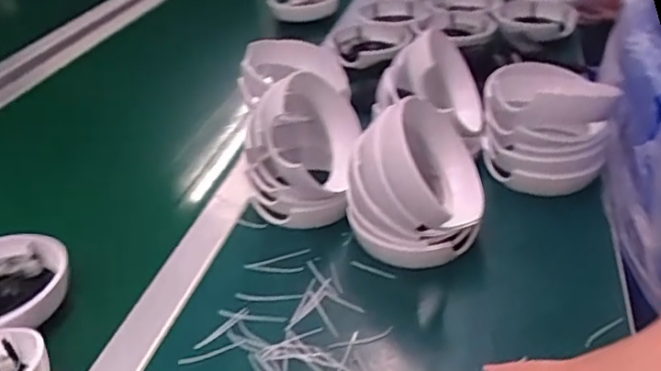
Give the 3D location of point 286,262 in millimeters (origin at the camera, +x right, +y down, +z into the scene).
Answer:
(-38, 68, 532)

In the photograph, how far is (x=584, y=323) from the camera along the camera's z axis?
0.46 metres

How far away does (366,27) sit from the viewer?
0.96 meters

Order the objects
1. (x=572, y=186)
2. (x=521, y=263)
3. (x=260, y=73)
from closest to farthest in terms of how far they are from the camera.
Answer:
(x=521, y=263) → (x=572, y=186) → (x=260, y=73)

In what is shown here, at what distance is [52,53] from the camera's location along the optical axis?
1141 millimetres

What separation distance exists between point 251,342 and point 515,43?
1.772 ft

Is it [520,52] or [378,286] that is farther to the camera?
[520,52]

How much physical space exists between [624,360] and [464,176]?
0.21m

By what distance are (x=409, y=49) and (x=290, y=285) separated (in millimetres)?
289

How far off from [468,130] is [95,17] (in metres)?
0.95

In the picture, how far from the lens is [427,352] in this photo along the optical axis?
44.6cm

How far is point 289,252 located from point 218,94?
1.89m

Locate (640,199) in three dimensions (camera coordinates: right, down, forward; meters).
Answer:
(0.281, 0.013, 0.547)

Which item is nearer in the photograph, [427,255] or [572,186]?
[427,255]

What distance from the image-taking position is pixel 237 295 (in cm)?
49.7

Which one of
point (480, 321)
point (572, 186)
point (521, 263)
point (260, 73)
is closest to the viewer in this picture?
point (480, 321)

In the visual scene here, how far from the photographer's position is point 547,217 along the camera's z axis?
0.58 m

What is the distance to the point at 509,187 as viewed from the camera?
0.63m

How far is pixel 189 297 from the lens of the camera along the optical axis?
1.679 feet

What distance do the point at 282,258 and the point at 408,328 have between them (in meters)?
0.13

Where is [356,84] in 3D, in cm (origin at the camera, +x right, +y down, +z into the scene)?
(3.5, -13.5, 79.9)

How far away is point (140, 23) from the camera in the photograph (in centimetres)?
129.8

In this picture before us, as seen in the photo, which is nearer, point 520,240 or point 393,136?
point 393,136
